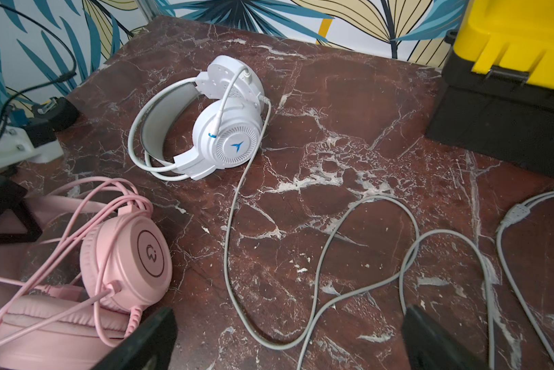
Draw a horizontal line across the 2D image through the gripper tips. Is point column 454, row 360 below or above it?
Below
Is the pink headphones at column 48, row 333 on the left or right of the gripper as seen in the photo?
Left
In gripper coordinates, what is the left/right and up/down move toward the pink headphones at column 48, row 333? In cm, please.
20.6 centimeters left, 11.1 centimeters down
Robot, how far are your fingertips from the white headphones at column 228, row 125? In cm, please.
23.8 centimeters
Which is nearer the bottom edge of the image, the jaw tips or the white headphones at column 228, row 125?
The jaw tips
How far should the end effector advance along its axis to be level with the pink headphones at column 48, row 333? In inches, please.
2.6 inches
